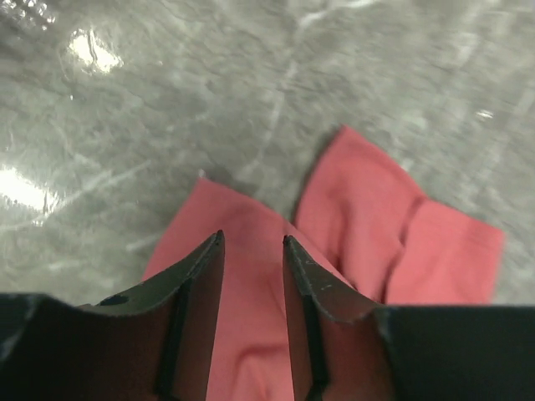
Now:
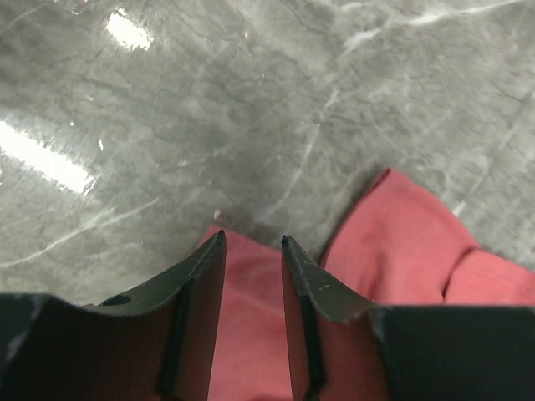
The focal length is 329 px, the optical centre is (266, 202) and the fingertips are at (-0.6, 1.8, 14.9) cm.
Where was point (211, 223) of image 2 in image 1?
[197, 182]
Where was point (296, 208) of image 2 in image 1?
[269, 166]
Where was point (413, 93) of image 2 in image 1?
[358, 64]
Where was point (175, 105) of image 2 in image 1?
[160, 77]
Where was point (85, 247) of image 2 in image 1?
[87, 208]
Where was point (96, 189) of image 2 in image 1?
[95, 153]
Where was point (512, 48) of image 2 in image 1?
[434, 27]
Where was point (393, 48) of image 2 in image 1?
[338, 26]
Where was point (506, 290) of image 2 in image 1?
[454, 235]
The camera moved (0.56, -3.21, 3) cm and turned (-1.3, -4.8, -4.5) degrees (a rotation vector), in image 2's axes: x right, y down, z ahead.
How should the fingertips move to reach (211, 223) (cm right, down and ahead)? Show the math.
Same point in image 1: (197, 182)
Lens distortion: small
With the camera's turn undone = (197, 182) rotated by (1.3, 4.8, 4.5) degrees = (227, 171)
Shift in y = 171 - 223 = -52 px
Pixels from centre = 171 - 202 = -31 px
Depth = (focal length * move down - pixels from centre * move ahead) / shift = (329 * (-3.21) - (-31) * 3) / (-52) = (-1056.09 - (-93)) / (-52) = -963.09 / (-52) = 18.5 cm
Right of the camera = (x - centre x) * depth / focal length = (211 - 266) * 18.5 / 329 = -3.1 cm
Down from the camera = (y - centre y) * depth / focal length = (223 - 202) * 18.5 / 329 = 1.2 cm
Offset = (right, down, depth) - fingertips = (-3.1, 1.2, 18.5) - (-0.6, 1.8, 14.9) = (-2.5, -0.6, 3.6) cm
Between the fingers? no
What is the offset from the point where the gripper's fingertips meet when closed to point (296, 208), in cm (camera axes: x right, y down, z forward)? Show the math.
Same point in image 1: (269, 166)
Lens distortion: small
With the camera's turn undone = (269, 166) rotated by (1.3, 4.8, 4.5) degrees = (300, 160)
Shift in y = 160 - 208 = -48 px
Pixels from centre = 160 - 202 = -42 px
Depth = (focal length * move down - pixels from centre * move ahead) / shift = (329 * (-3.21) - (-42) * 3) / (-48) = (-1056.09 - (-126)) / (-48) = -930.09 / (-48) = 19.4 cm
Right of the camera = (x - centre x) * depth / focal length = (296 - 266) * 19.4 / 329 = 1.8 cm
Down from the camera = (y - centre y) * depth / focal length = (208 - 202) * 19.4 / 329 = 0.4 cm
Offset = (right, down, depth) - fingertips = (1.8, 0.4, 19.4) - (-0.6, 1.8, 14.9) = (2.4, -1.4, 4.5) cm
Between the fingers? no
